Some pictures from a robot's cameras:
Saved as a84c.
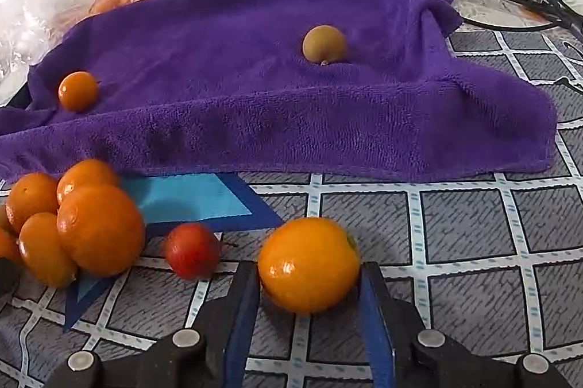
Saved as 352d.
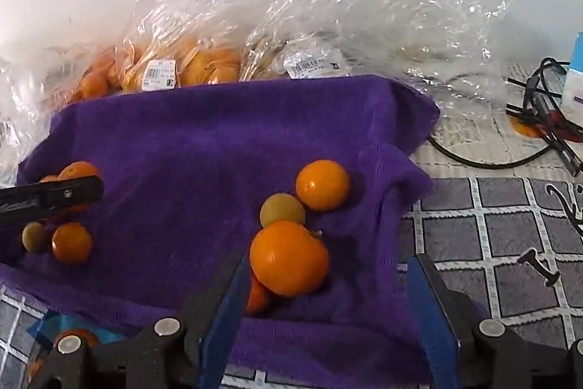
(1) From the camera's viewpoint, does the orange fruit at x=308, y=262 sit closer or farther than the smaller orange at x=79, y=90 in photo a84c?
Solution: Closer
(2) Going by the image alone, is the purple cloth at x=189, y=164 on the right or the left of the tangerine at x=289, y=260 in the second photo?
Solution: Left
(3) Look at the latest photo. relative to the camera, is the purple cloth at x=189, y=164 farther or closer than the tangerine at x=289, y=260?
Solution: Farther
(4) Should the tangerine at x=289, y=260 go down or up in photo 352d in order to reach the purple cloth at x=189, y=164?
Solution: Up
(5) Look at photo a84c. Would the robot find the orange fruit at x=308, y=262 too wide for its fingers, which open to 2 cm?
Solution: Yes
